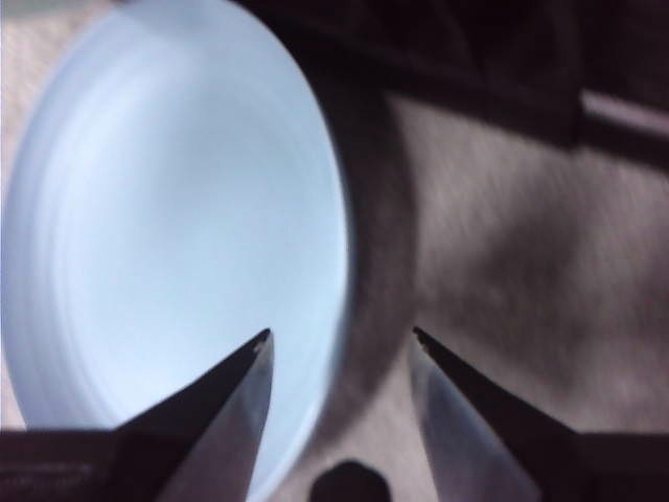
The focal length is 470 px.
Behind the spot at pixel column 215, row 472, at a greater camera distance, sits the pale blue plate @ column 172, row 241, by 12.3 cm.
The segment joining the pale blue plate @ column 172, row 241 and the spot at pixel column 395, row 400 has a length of 12.1 cm.
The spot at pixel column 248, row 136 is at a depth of 19.1 cm.
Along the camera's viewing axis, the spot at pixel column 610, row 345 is 12.4 cm out.
